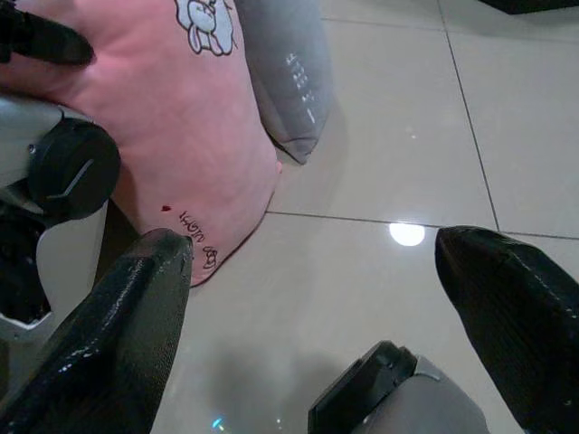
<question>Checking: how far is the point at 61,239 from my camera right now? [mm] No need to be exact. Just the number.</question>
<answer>324</answer>
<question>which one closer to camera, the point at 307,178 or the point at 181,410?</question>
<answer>point at 181,410</answer>
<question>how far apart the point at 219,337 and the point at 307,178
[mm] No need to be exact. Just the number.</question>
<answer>282</answer>
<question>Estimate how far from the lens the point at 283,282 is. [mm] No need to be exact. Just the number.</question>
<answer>513</answer>
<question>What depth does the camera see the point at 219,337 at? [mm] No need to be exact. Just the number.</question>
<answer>473</answer>
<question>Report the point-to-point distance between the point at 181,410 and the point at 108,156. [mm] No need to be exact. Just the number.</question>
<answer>309</answer>
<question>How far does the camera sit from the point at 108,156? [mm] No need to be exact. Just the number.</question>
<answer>313</answer>
